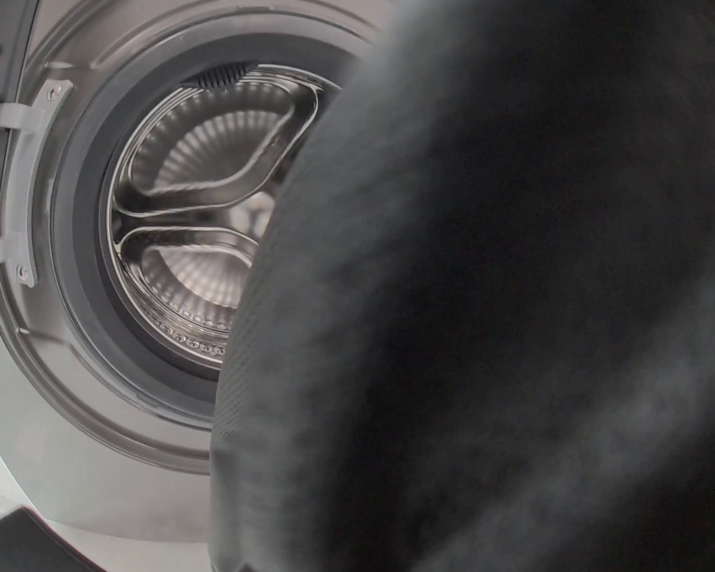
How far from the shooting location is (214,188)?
355 millimetres

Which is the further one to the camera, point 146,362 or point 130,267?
point 130,267

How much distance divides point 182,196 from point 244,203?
10.5cm

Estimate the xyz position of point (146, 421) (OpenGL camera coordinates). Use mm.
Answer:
(-179, -110, -148)

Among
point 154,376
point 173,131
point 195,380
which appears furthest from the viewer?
point 173,131

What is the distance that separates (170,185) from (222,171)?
0.093m

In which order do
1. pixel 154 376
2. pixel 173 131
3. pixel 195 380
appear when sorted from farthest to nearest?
pixel 173 131 > pixel 195 380 > pixel 154 376

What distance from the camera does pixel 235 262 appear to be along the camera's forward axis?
42.0 cm

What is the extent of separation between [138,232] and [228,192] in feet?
0.567

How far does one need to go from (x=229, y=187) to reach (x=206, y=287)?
0.183 meters

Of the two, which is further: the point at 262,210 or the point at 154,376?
the point at 262,210

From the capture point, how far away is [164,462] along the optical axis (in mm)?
158

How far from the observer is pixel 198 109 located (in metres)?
0.324

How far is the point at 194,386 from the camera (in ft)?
0.596

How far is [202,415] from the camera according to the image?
0.170 m

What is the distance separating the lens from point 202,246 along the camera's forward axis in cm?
38.5

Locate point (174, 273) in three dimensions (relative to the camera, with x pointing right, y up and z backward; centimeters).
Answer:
(-32.6, 2.9, -38.0)

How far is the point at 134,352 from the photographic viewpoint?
14.7 centimetres

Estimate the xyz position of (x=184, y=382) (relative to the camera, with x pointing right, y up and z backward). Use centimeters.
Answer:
(-15.0, -8.0, -17.6)

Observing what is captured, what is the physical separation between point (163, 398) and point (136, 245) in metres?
0.332

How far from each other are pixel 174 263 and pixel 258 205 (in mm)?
182

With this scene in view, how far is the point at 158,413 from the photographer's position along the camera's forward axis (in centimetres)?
15.1

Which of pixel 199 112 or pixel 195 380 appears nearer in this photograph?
pixel 195 380
